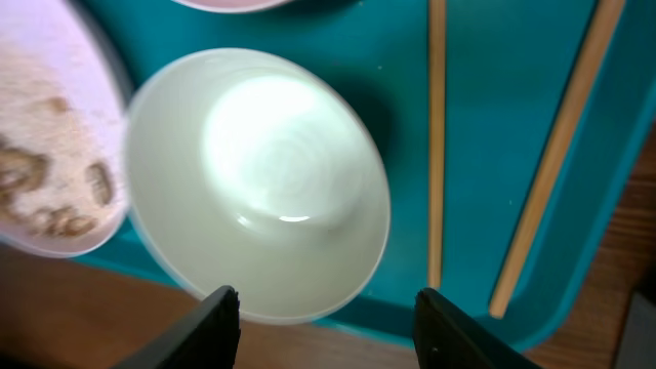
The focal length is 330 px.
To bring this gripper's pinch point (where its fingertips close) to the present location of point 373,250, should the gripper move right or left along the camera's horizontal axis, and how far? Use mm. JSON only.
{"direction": "right", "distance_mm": 20}

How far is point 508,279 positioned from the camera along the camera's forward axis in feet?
0.537

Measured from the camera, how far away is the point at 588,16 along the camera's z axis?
124 millimetres

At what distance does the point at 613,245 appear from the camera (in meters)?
0.152

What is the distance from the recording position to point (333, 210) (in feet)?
0.565

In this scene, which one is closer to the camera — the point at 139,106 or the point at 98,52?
the point at 139,106

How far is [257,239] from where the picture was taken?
181mm

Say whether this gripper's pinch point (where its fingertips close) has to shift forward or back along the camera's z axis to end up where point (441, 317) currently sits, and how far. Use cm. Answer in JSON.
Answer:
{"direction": "back", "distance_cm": 2.1}

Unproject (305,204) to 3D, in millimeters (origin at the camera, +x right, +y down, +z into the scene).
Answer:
(-10, 11, 177)

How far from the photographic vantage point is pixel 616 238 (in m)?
0.150

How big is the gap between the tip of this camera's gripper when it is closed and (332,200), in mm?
81

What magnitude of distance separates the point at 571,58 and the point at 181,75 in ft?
0.503

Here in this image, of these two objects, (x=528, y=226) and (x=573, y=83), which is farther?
(x=528, y=226)

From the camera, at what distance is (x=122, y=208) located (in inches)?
8.11

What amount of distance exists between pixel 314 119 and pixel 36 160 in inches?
7.22

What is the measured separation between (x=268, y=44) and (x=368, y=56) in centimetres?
4.8

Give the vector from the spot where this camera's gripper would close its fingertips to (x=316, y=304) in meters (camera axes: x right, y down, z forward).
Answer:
(-0.004, 0.018, 0.050)

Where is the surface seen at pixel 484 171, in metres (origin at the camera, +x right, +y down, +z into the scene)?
(0.073, -0.005, 0.152)

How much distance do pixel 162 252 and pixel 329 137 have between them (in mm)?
99

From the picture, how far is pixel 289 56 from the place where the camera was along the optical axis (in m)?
0.157

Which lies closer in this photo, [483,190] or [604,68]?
[604,68]

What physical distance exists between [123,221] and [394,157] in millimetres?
179

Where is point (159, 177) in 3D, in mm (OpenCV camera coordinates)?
(-80, -3, 159)

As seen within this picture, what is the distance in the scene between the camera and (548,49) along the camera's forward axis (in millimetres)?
130

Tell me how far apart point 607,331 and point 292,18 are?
218 millimetres
